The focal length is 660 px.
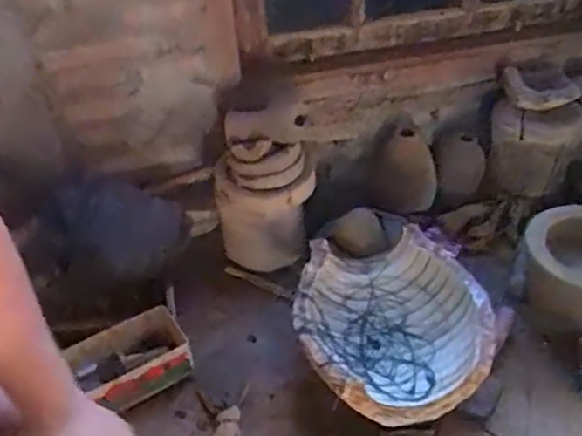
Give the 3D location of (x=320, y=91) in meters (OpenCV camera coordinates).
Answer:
(0.062, -0.263, 1.388)

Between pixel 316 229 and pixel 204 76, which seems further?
pixel 316 229

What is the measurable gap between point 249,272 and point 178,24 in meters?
0.516

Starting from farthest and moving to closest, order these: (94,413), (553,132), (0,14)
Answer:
(553,132)
(0,14)
(94,413)

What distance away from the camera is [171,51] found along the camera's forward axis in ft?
4.277

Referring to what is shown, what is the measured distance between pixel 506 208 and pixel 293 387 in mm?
590

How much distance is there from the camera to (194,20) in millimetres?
1266

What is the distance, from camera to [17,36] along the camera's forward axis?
4.042 feet

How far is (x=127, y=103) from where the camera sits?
4.466ft

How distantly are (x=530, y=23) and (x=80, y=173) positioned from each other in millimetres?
990

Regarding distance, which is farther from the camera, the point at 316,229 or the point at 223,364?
the point at 316,229

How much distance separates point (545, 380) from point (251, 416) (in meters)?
0.506

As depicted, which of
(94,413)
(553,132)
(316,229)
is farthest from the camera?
(316,229)

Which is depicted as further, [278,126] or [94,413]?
[278,126]

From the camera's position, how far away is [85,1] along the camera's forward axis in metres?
1.216

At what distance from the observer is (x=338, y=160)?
1.472 m

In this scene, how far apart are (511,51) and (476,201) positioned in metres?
0.324

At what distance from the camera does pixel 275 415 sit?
1.139 m

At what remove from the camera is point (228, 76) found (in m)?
1.334

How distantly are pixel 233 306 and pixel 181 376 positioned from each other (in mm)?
196

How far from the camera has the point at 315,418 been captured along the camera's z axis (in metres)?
1.128

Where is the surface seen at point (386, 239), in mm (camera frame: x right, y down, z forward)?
(202, 45, 1409)

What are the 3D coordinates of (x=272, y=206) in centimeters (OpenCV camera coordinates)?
(-3.6, -2.3, 128.2)
